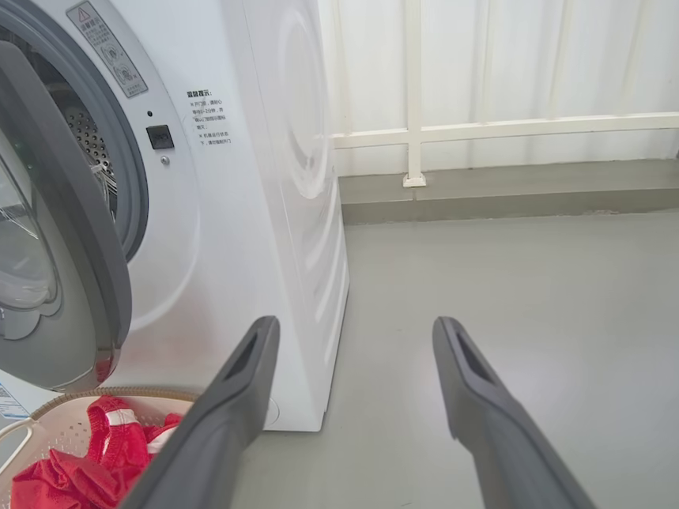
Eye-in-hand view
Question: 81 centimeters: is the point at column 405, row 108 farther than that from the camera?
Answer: Yep

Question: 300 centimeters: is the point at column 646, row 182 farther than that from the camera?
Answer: Nope

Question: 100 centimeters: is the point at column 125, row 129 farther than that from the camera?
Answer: Nope

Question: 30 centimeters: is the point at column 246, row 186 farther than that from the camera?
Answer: Yep

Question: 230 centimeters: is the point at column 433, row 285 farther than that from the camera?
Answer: Nope

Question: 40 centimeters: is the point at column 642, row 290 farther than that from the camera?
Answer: Yep

